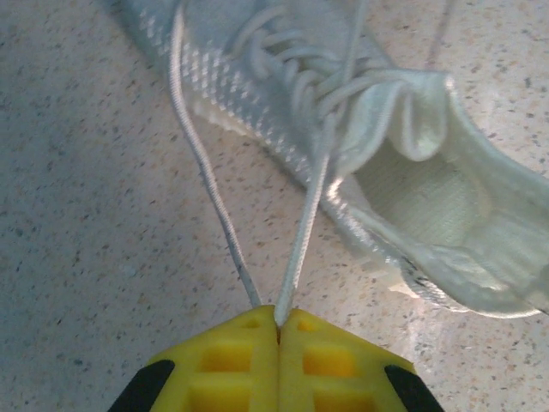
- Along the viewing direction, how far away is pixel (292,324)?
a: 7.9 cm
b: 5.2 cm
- a
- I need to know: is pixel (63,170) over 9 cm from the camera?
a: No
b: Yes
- b
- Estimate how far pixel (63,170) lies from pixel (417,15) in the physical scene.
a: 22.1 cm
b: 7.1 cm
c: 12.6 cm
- a
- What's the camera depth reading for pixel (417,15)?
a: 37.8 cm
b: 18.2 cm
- b
